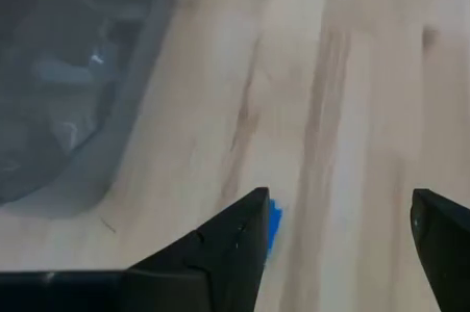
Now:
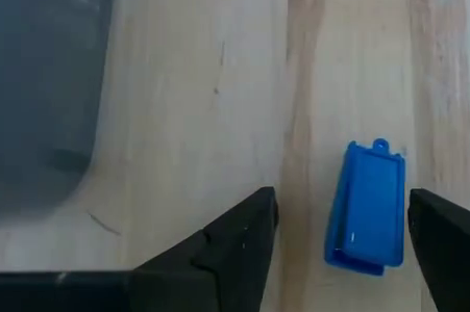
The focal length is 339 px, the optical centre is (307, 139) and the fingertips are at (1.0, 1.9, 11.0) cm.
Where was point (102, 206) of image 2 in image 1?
[111, 217]
